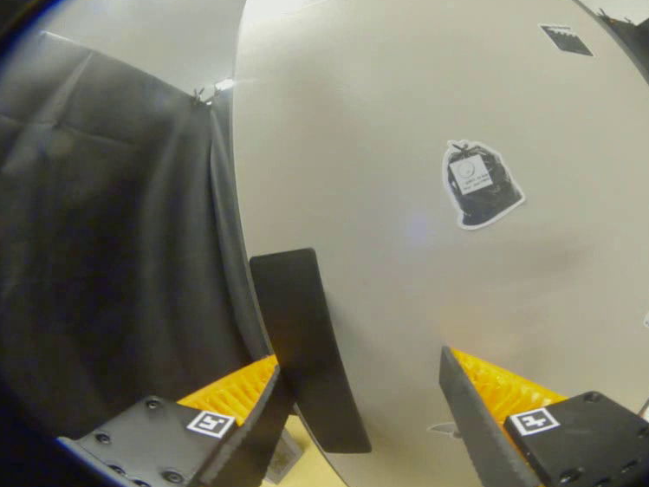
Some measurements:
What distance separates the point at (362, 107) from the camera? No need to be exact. About 15 cm.
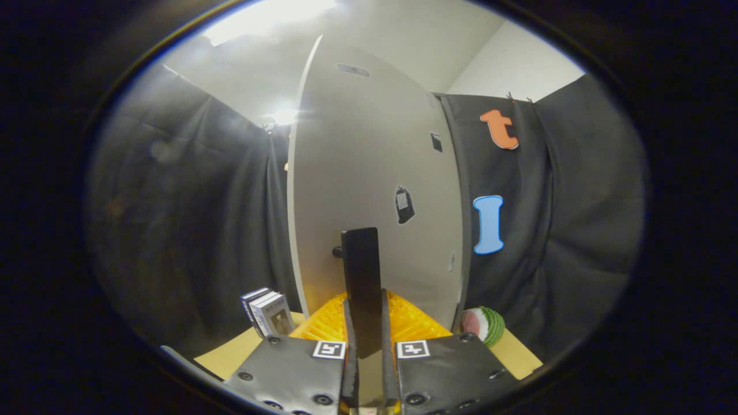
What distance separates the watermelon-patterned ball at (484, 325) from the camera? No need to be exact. About 46 cm.
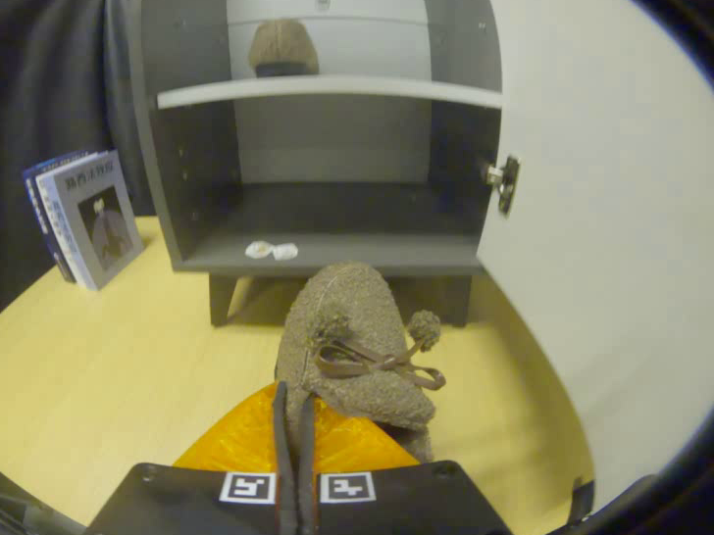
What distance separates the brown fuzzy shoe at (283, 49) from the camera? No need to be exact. About 22 cm.
